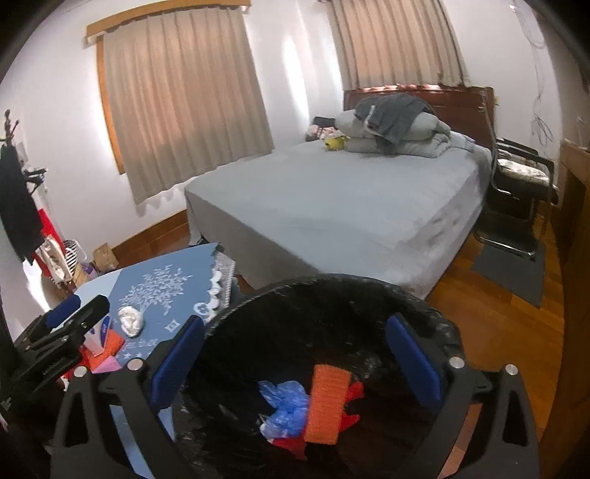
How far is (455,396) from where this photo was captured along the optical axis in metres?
0.046

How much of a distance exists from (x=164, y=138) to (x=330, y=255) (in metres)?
2.097

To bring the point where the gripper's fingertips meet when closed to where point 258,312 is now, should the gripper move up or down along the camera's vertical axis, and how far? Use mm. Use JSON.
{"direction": "down", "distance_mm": 56}

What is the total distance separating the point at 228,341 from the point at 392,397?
0.257 m

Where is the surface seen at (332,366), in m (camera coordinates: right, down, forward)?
(0.062, 0.194, 0.344)

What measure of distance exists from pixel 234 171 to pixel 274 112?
54.65 inches

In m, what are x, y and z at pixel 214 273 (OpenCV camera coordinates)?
(-0.173, 0.047, 0.463)

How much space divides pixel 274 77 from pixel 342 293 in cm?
289.1

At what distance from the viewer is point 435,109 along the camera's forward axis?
1546 mm

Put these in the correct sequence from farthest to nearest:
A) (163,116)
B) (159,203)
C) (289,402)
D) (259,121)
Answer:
(259,121), (159,203), (163,116), (289,402)

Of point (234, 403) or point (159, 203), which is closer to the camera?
point (234, 403)

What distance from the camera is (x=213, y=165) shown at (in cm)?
213.9

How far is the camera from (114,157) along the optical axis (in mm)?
1507

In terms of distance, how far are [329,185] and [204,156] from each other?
1716 mm

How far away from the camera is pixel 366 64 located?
5.855ft

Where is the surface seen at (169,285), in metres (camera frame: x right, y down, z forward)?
(-0.276, 0.074, 0.439)

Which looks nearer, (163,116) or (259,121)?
(163,116)

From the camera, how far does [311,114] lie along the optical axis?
8.915ft

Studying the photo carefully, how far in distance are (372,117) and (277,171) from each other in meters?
0.664

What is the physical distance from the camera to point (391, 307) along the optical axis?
0.942 ft

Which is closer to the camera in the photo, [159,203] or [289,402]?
[289,402]

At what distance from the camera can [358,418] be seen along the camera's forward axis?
0.885ft

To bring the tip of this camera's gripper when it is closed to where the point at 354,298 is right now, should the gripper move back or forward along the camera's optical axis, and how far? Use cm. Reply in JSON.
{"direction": "forward", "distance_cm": 19.5}

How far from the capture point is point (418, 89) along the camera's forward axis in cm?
156.6

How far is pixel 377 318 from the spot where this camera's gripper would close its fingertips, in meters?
0.222

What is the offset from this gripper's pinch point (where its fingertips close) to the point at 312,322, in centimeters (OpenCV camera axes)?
(2.5, 7.8, 21.9)

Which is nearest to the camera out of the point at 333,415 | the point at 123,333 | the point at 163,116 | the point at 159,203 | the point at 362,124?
the point at 333,415
